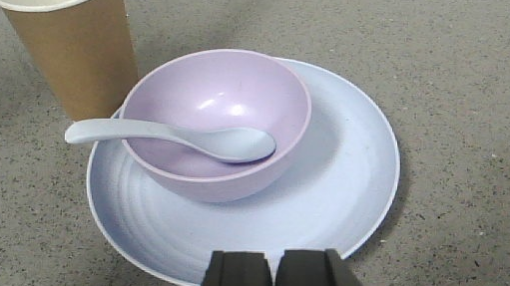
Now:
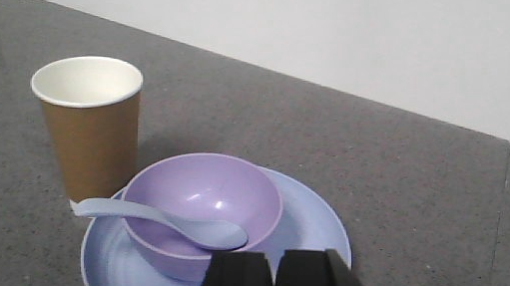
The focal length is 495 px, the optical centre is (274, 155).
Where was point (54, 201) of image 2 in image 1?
[57, 123]
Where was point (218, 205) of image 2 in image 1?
[237, 110]
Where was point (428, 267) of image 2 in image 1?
[493, 156]
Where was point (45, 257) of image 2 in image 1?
[54, 187]
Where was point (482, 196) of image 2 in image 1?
out of view
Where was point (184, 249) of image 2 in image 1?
[201, 166]
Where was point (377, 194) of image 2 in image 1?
[427, 75]
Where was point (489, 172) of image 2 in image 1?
out of view
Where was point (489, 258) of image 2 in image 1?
out of view
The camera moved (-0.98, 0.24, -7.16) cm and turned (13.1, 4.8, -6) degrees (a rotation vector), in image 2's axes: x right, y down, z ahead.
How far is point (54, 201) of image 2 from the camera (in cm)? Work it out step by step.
In image 1: (57, 123)
Lens distortion: small
Corrected for the turn = (57, 123) rotated by (-13.1, -4.8, 6) degrees = (3, 212)
Disparity in x = 3 - 54 = -51 px
Pixels from centre = 3 - 274 = -271 px
Depth = (focal length * move right - pixels from centre * move ahead) / disparity = (495 * (-0.98) - (-271) * (-7.16)) / (-51) = (-485.1 - 1940.36) / (-51) = -2425.46 / (-51) = 47.6 cm
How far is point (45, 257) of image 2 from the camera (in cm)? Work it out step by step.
In image 1: (54, 187)
Lens distortion: small
Corrected for the turn = (54, 187) rotated by (-13.1, -4.8, 6) degrees = (-16, 280)
Disparity in x = -16 - 45 = -61 px
Pixels from centre = -16 - 274 = -290 px
Depth = (focal length * move right - pixels from centre * move ahead) / disparity = (495 * (-0.98) - (-290) * (-7.16)) / (-61) = (-485.1 - 2076.4) / (-61) = -2561.5 / (-61) = 42.0 cm
